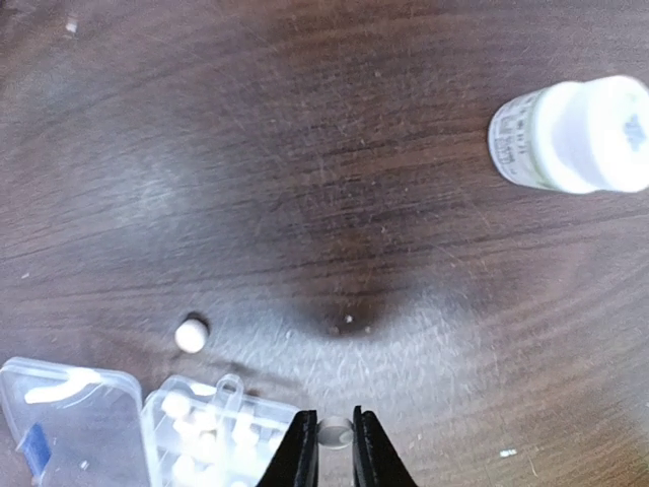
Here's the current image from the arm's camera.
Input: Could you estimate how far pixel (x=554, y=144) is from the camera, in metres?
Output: 0.066
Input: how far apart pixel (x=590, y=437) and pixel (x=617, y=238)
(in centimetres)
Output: 11.6
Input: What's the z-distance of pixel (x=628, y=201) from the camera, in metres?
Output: 0.103
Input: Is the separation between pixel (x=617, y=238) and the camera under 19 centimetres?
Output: Yes.
